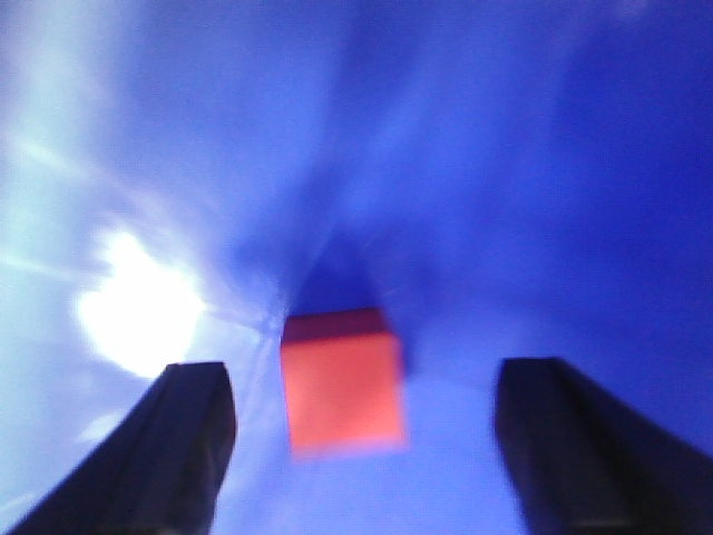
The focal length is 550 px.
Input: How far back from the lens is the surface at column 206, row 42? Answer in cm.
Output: 19.8 cm
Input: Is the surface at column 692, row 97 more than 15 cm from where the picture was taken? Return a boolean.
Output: true
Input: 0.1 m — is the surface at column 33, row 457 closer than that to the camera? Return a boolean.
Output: false
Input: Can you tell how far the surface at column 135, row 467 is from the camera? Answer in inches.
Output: 3.1 in
